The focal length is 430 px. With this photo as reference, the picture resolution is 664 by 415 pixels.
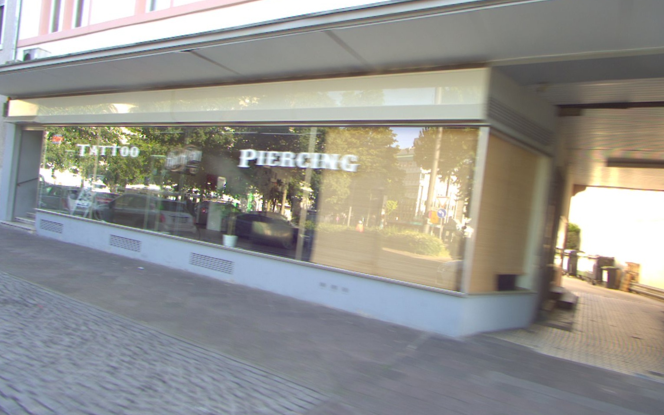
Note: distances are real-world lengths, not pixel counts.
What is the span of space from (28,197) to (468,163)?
1295 cm

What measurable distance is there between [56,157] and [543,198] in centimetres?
1366

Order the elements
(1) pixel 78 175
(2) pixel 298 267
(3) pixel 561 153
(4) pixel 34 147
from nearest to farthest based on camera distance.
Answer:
(2) pixel 298 267, (3) pixel 561 153, (1) pixel 78 175, (4) pixel 34 147

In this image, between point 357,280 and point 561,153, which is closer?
point 357,280

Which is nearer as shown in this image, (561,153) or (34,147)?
(561,153)

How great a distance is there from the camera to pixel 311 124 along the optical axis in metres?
7.10

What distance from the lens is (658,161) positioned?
9.84 metres

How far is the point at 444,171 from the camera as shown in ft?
19.6

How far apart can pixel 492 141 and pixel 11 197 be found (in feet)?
43.3

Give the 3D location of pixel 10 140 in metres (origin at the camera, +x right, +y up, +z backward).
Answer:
(-9.32, 1.88, -12.50)

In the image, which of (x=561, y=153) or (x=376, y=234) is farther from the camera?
(x=561, y=153)

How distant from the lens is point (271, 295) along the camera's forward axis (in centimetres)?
703

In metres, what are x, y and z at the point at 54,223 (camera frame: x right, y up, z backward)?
(-7.15, -0.41, -11.00)

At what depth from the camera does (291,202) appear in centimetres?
2155

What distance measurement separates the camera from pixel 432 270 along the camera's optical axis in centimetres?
591

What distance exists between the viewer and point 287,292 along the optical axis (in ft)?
23.2

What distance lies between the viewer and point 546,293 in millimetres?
8202

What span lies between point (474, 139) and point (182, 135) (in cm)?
1207

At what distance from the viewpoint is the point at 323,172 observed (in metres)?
7.06

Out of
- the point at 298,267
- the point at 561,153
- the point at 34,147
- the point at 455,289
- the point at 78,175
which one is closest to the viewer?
the point at 455,289

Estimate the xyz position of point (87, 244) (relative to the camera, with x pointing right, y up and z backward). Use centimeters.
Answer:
(-580, -86, -1010)

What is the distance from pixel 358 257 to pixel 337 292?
62 cm

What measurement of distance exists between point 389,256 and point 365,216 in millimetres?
729
